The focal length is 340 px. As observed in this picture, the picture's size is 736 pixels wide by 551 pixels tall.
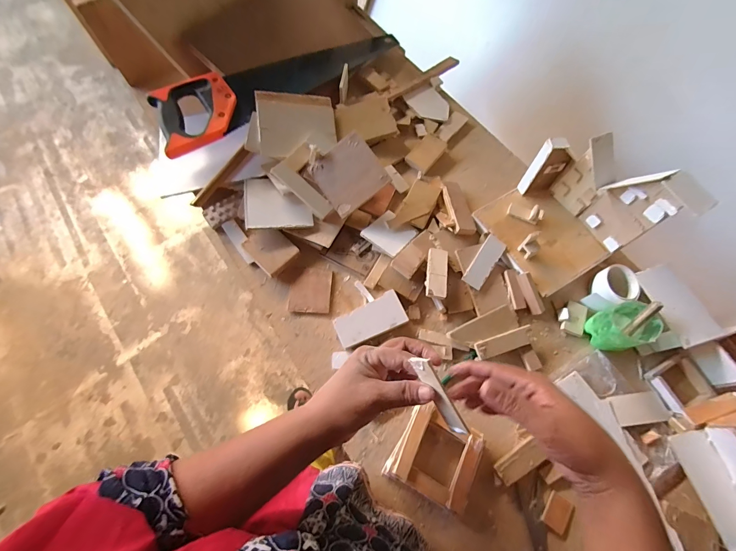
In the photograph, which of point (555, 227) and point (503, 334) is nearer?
point (503, 334)

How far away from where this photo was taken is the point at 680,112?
2.658ft

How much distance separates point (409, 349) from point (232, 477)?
0.664 feet

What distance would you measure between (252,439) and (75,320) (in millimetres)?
1472

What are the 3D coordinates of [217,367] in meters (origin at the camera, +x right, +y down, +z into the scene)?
(-0.575, 0.355, 1.286)

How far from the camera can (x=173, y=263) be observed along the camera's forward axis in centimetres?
144.3

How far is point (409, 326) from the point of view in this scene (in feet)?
1.646

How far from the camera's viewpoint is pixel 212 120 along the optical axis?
1.758 feet

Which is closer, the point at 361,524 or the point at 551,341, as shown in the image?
the point at 361,524

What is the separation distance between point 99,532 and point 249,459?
10.9 centimetres

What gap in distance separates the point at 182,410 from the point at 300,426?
1.153 meters

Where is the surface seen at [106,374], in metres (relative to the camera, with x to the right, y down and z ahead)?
(-0.993, 0.374, 1.274)

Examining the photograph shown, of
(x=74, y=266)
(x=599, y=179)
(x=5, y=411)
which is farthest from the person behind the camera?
(x=74, y=266)

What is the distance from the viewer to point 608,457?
0.257 meters

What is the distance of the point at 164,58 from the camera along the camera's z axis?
0.588 meters

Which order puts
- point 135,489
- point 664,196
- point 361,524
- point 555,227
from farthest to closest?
point 555,227
point 664,196
point 361,524
point 135,489

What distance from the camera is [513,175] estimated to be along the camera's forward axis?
60.8cm

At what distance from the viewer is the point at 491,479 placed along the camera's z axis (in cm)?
42.5

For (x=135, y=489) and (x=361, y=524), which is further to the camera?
(x=361, y=524)

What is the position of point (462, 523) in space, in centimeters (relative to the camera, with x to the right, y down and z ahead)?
(11.5, 30.1, 40.7)

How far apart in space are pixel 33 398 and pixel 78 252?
585 millimetres

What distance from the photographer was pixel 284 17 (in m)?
0.611

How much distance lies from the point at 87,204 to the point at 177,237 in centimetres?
42.8
